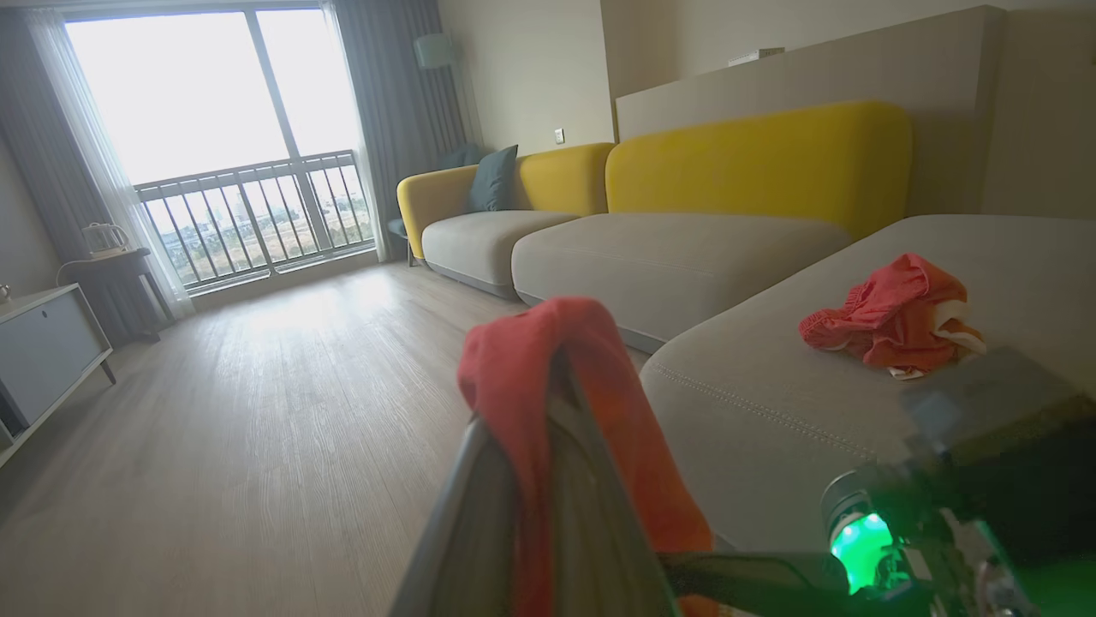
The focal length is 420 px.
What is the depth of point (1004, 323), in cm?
49.6
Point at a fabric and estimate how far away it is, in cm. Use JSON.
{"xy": [777, 414], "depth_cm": 49.0}
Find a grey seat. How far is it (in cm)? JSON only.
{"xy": [469, 241], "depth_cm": 206.9}
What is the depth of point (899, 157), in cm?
110.4
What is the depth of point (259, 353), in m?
1.94
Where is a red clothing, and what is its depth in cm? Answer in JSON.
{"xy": [896, 326], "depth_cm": 45.8}
